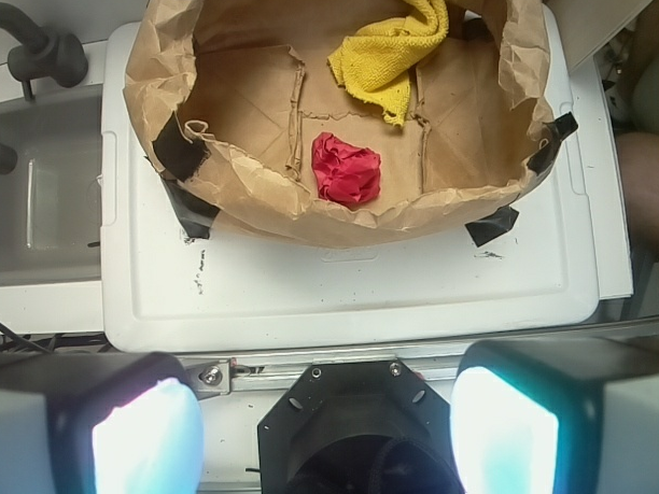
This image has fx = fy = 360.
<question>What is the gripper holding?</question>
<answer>Nothing.</answer>
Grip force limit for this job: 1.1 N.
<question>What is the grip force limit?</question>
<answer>1.1 N.</answer>
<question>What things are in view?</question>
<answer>A paper bag with a cloth and a crumpled ball in it, a white lid or board, a sink with a tap, strips of tape, and the gripper.</answer>
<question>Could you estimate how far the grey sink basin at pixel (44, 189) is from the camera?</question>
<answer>0.309 meters.</answer>
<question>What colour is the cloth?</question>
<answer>Yellow.</answer>
